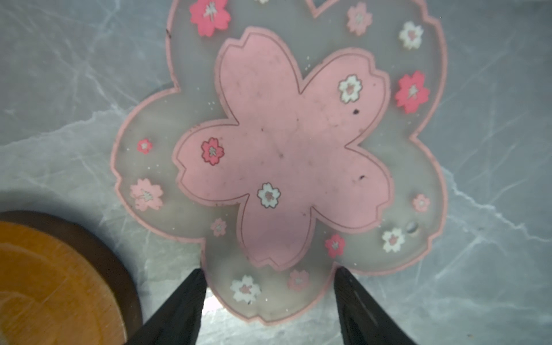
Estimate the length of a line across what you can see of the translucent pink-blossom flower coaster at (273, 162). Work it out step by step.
Physical span ~ 15.2 cm
Edge pixels: (111, 162), (436, 162)
Span in pixels = 436 - 111 = 325 px
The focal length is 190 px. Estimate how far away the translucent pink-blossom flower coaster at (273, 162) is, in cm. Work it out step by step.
Depth = focal length * physical span / span in pixels = 190 * 15.2 / 325 = 8.9 cm
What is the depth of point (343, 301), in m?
0.084
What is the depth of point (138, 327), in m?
0.097
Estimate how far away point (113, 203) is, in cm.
9.3
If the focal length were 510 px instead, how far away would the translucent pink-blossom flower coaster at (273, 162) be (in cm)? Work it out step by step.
Depth = focal length * physical span / span in pixels = 510 * 15.2 / 325 = 23.9 cm
